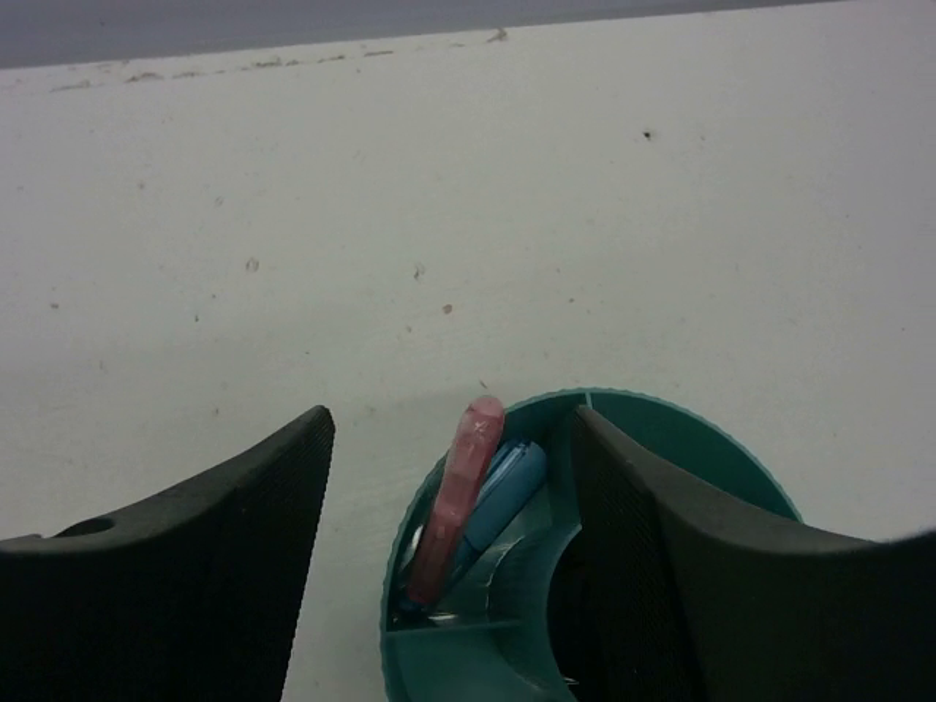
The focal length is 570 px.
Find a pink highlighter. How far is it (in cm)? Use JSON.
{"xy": [478, 430], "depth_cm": 18.4}
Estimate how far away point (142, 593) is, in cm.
6.5
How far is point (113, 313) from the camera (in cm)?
28.9
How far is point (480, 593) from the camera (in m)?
0.19
